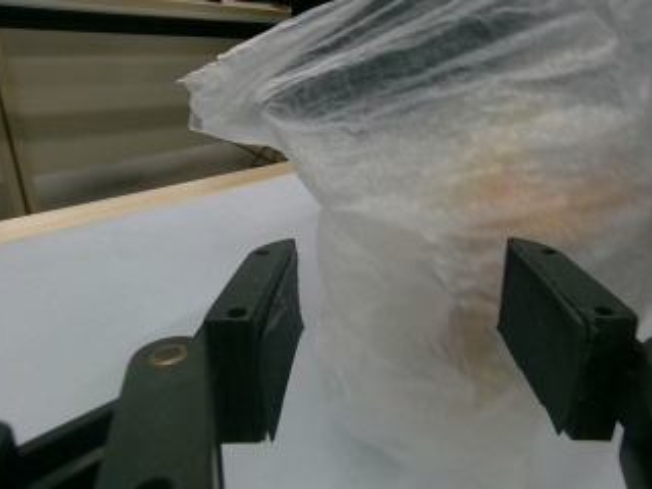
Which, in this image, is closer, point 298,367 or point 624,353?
point 624,353

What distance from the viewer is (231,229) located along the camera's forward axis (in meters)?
0.406

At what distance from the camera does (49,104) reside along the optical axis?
1344 mm

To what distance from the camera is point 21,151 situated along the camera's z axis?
1.352 m

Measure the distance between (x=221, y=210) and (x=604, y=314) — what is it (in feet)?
1.290

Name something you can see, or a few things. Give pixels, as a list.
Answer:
- bag (496,204)

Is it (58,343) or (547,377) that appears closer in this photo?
(547,377)

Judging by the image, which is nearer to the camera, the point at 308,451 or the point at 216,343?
the point at 216,343

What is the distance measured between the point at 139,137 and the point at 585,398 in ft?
5.624

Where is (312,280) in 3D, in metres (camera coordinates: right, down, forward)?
(-0.010, 0.028, 0.353)

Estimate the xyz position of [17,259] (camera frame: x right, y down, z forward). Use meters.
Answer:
(-0.223, 0.011, 0.336)

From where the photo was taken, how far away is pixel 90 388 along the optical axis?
0.813 ft

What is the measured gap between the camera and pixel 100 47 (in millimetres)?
1370

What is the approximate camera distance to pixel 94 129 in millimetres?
1467

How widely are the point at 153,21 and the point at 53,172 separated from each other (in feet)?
2.203

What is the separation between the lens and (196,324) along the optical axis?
29.8 cm

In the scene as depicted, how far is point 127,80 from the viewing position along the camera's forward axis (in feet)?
4.816

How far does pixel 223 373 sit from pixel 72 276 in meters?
0.301
